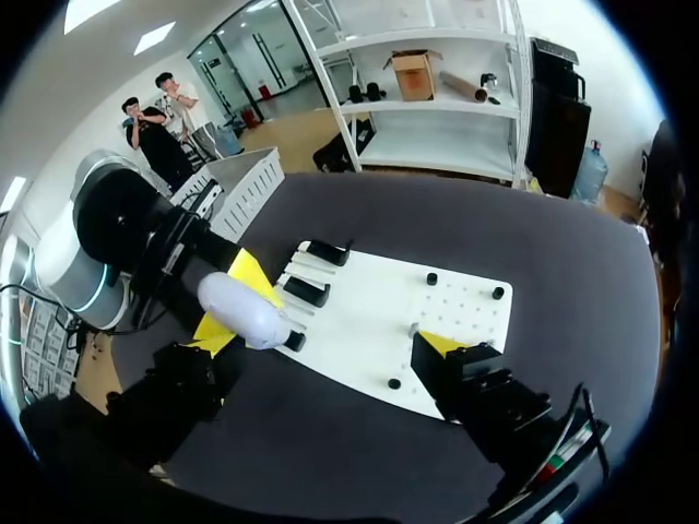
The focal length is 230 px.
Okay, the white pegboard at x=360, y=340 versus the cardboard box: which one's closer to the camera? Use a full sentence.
In the depth comparison of the white pegboard at x=360, y=340 and the cardboard box, the closer one is the white pegboard.
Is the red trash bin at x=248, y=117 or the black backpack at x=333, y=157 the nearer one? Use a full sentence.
Between the red trash bin at x=248, y=117 and the black backpack at x=333, y=157, the one that comes first in depth is the black backpack.
